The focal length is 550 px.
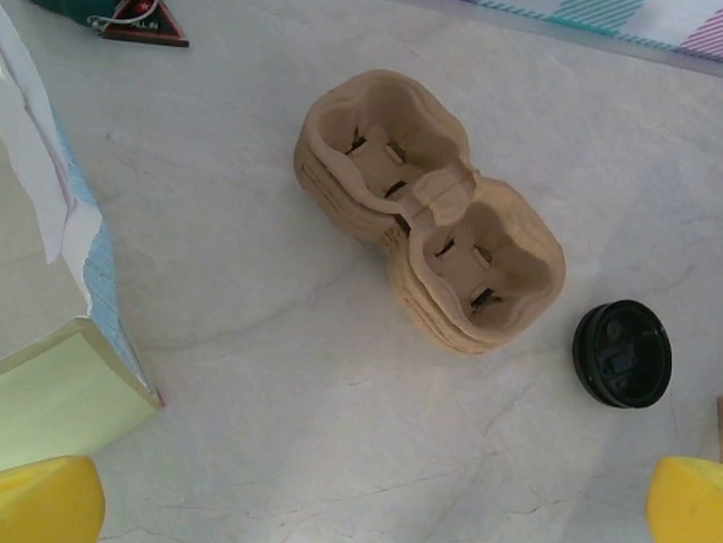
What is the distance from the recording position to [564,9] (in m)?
0.595

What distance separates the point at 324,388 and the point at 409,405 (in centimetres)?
6.8

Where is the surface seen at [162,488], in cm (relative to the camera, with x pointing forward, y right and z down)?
(36.0, -13.2, 14.4)

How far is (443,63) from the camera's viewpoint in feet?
1.736

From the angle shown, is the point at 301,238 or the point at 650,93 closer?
the point at 301,238

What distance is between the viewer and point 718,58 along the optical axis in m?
0.667

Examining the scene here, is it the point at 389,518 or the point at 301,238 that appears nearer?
the point at 389,518

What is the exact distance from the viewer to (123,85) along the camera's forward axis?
17.11 inches

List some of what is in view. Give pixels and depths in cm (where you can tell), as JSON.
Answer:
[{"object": "pale green paper bag", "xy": [6, 405]}, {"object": "tan two-cup cardboard carrier", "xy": [427, 211], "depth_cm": 36.7}, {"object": "takeout coffee", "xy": [622, 353], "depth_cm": 46.3}]

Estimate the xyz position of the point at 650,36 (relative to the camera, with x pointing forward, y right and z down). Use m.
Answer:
(0.634, 0.340, -0.276)

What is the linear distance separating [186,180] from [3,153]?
0.127m

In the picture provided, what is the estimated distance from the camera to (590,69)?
58.2cm

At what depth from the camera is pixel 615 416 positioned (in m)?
0.468

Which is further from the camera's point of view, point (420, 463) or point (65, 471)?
point (420, 463)

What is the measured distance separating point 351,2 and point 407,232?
28.1cm

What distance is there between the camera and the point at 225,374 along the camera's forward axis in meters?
0.391

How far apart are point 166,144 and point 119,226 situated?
0.250 feet

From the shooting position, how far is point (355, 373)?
16.41 inches
